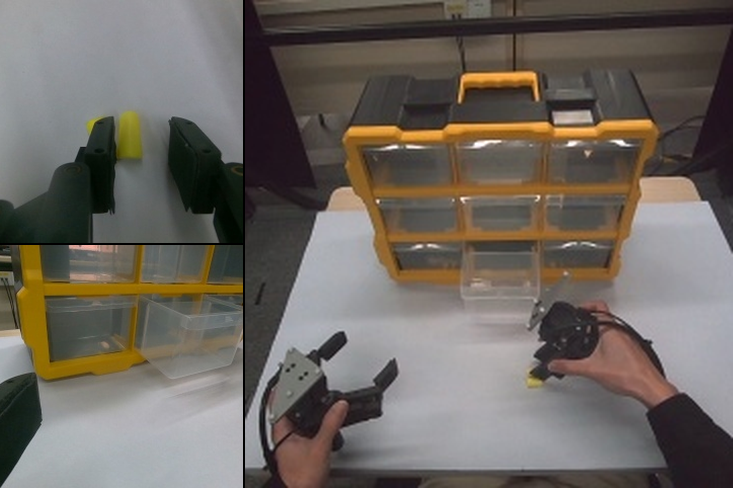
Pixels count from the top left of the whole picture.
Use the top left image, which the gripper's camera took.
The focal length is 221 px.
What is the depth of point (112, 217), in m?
0.117
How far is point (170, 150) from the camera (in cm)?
9.2
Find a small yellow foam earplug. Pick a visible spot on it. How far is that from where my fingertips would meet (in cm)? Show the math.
Where the fingertips would meet: pixel (140, 134), depth ≈ 11.2 cm
Small yellow foam earplug: pixel (128, 135), depth ≈ 11.8 cm
Ahead = object depth − fingertip depth = 11.8 − 11.2 = 0.6 cm
Right of the fingertips ≈ -0.6 cm
Down from the fingertips ≈ 0.1 cm
Distance = √(ahead² + right² + down²) = √(0.6² + (-0.6)² + 0.1²) = 0.9 cm
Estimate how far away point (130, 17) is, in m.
0.131
